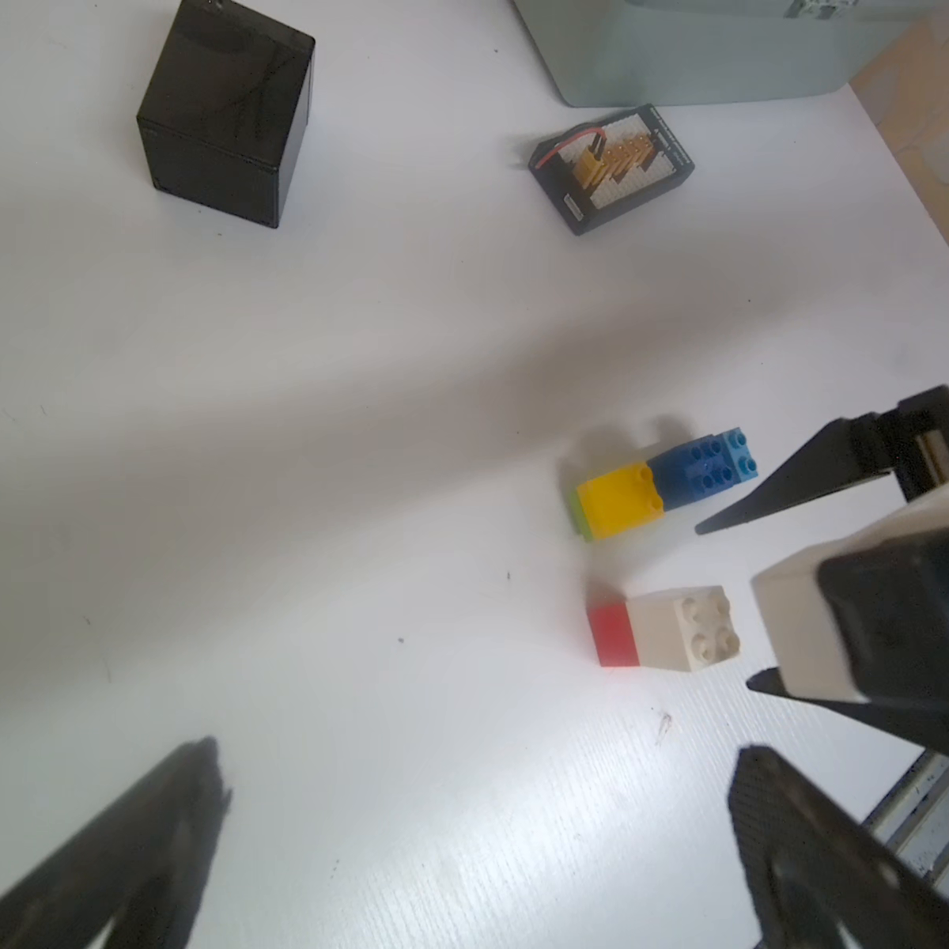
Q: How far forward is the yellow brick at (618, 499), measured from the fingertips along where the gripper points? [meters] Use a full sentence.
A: The approach-axis offset between the TCP and the yellow brick at (618, 499) is 0.203 m.
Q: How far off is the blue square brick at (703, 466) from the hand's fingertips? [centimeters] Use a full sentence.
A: The distance separating the blue square brick at (703, 466) from the fingertips is 25.0 cm.
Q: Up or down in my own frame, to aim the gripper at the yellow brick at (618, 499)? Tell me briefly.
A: Shift down.
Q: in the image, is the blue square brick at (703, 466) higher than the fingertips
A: Yes.
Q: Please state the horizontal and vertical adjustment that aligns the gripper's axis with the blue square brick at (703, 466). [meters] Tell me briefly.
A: Move 0.129 m to the right and 0.047 m down.
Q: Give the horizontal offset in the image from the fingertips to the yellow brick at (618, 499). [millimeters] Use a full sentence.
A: The left/right gap between the gripper fingers and the yellow brick at (618, 499) measures 82 mm to the right.
